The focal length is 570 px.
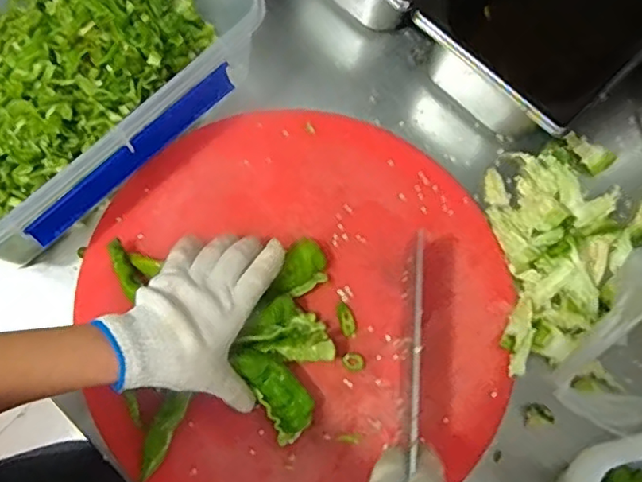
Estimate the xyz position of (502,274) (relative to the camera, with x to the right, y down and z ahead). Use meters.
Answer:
(0.168, 0.033, 0.572)

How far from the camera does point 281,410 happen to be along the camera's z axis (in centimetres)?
49.2

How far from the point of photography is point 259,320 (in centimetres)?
49.7

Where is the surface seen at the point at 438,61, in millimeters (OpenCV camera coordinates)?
(117, -182, 619)

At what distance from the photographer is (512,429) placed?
1.807 ft

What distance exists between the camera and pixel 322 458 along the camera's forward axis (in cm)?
50.7

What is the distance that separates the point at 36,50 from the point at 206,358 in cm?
33.6

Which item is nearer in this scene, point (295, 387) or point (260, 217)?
point (295, 387)

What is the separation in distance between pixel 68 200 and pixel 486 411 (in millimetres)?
415

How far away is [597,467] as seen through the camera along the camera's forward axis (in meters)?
0.446

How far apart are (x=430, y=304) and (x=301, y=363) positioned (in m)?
0.134

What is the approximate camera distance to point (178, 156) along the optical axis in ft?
1.838

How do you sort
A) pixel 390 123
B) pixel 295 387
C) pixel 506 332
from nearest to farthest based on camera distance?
1. pixel 295 387
2. pixel 506 332
3. pixel 390 123

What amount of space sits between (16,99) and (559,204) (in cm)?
52.4

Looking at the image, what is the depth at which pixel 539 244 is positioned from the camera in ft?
1.872

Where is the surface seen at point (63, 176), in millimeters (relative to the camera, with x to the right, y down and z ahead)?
(-212, -54, 446)

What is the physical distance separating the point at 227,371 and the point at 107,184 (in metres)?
0.197

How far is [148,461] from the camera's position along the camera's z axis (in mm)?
475

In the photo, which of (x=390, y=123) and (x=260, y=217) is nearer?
(x=260, y=217)

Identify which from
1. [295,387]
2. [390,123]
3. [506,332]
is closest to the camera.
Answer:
[295,387]

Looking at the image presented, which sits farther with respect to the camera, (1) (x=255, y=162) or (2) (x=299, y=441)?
(1) (x=255, y=162)

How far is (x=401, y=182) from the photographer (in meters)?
0.581

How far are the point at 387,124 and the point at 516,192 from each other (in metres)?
0.145
